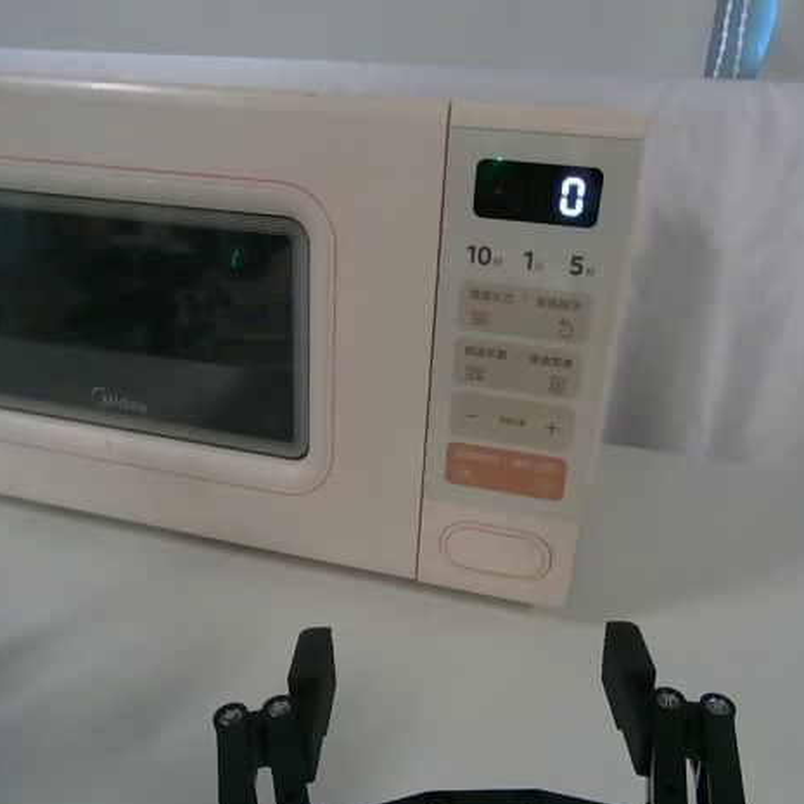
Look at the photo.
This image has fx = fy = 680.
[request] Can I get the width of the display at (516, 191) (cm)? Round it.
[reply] 2 centimetres
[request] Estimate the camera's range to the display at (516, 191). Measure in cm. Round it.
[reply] 29 centimetres
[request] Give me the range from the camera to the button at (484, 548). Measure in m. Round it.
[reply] 0.35 metres
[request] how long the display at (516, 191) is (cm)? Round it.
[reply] 5 centimetres
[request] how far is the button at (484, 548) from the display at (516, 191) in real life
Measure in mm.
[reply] 177 millimetres
